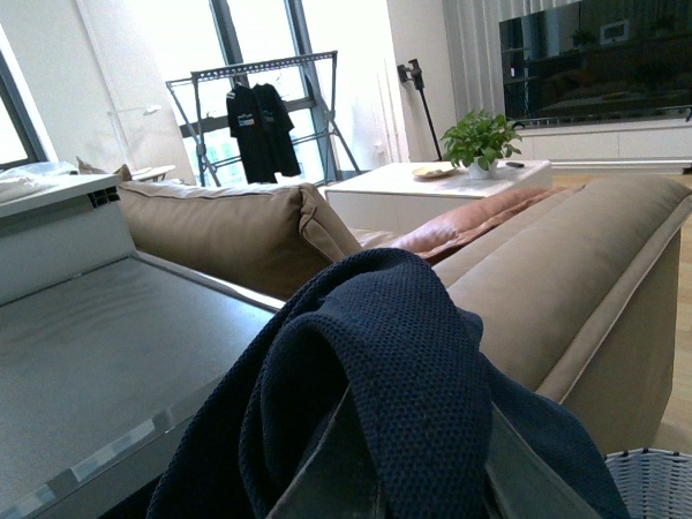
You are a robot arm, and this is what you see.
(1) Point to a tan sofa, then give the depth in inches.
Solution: column 586, row 246, 29.1 inches
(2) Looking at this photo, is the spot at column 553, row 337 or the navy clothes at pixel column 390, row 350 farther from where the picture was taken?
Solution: spot at column 553, row 337
